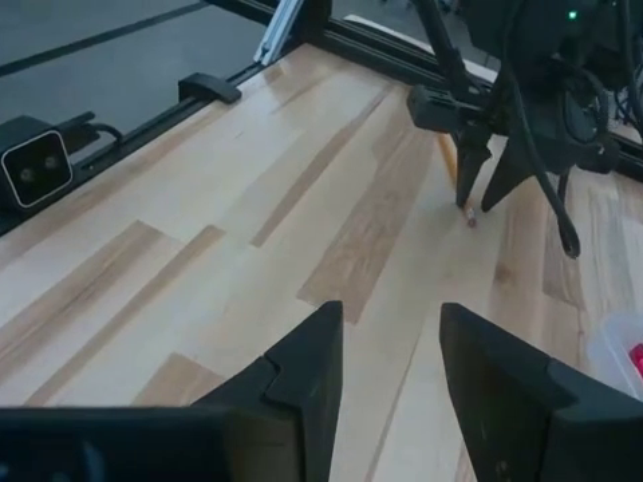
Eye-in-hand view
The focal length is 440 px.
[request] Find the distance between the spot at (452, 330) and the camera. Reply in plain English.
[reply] Its depth is about 0.092m.
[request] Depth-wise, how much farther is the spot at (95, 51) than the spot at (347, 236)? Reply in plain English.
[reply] Roughly 1.854m farther from the camera.
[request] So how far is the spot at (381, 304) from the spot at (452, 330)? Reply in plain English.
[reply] That's roughly 0.227m.
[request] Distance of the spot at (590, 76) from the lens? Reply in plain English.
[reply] The depth is 0.303m.
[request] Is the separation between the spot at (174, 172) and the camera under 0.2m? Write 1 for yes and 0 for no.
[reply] 0
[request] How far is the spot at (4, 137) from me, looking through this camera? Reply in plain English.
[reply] About 0.292m.
